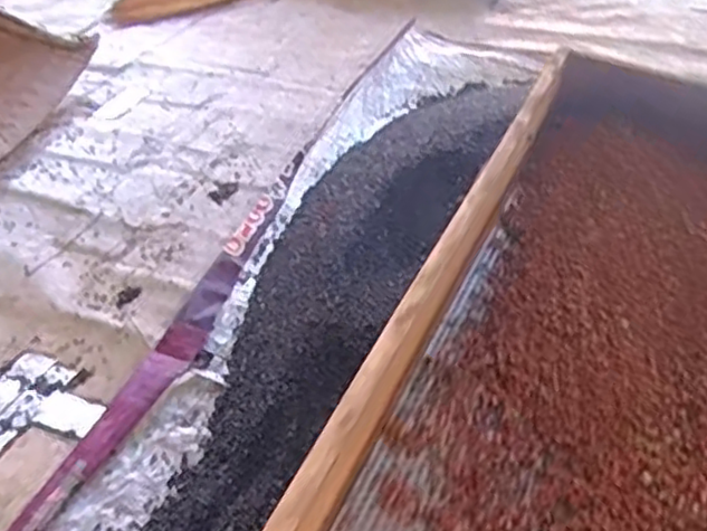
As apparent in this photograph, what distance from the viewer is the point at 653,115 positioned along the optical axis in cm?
93.7

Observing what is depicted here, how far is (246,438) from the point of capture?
80.4cm

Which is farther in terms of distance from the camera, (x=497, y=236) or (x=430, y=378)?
(x=497, y=236)

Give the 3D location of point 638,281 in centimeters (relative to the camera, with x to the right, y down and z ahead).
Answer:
(28.3, 1.6, 71.9)

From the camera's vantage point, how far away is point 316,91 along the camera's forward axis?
4.587ft

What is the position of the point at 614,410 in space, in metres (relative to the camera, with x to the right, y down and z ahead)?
(0.221, 0.123, 0.611)

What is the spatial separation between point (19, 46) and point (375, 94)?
0.69 metres

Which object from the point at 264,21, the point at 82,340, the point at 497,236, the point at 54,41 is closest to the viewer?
the point at 497,236

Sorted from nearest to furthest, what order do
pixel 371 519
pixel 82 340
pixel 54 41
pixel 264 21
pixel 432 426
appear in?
1. pixel 371 519
2. pixel 432 426
3. pixel 82 340
4. pixel 54 41
5. pixel 264 21

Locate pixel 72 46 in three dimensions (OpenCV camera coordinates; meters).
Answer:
(-0.523, -0.408, 1.411)

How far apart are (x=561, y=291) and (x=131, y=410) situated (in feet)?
1.63

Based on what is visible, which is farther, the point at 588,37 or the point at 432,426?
the point at 588,37

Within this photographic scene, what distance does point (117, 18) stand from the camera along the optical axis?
1.68 m

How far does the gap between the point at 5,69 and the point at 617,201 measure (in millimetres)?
1137

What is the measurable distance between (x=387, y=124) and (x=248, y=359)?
1.859 feet

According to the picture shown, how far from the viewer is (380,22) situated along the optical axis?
1.59m

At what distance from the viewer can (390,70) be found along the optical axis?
1393 mm

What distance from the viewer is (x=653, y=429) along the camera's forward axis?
59.8cm

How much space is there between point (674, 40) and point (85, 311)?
126.4 cm

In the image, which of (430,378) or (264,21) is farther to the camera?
(264,21)

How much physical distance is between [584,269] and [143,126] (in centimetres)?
90.0

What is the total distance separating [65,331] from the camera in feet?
3.17

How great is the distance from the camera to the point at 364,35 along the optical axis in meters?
1.55
